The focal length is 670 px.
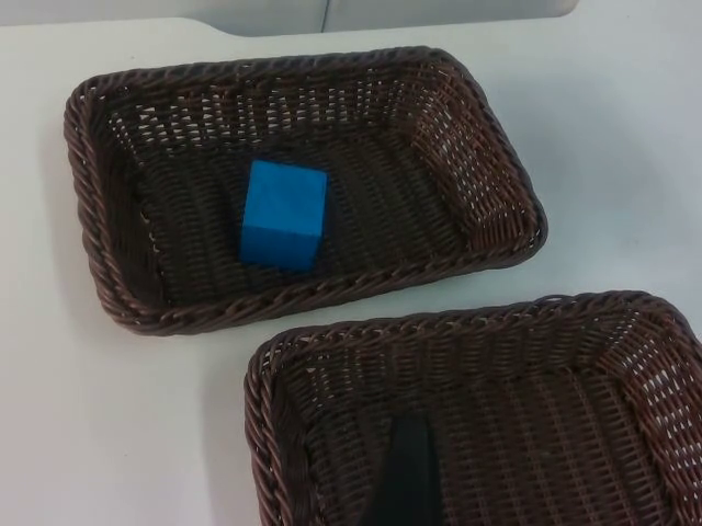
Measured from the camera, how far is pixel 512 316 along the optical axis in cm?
42.4

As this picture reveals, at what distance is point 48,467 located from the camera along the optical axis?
1.254 feet

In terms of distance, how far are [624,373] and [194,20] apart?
448 mm

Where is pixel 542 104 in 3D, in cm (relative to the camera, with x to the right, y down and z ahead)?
(17.1, -15.7, 62.1)

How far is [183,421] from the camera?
410 mm

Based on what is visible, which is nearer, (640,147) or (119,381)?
(119,381)

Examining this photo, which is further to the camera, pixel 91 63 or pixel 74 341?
pixel 91 63

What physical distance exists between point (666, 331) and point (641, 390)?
0.047 metres

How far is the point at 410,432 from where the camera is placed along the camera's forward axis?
107 millimetres

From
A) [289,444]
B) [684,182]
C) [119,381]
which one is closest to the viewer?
[289,444]

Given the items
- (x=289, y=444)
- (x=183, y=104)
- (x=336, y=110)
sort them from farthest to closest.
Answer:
1. (x=336, y=110)
2. (x=183, y=104)
3. (x=289, y=444)

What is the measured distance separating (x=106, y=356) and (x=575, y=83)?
0.487 metres

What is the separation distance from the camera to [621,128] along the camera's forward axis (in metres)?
0.627

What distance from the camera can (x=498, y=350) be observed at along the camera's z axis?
43.4cm

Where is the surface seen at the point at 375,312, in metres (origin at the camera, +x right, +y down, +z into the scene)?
(0.014, 0.027, 0.473)

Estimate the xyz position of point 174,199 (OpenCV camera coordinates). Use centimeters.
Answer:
(-12.6, -5.2, 46.9)

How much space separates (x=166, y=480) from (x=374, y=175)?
0.867 feet

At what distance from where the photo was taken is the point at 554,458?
0.435m

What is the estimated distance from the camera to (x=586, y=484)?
431 millimetres

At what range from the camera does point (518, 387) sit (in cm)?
45.6

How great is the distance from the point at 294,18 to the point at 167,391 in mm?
378

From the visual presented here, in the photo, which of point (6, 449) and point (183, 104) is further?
point (183, 104)

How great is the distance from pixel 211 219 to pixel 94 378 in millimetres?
129
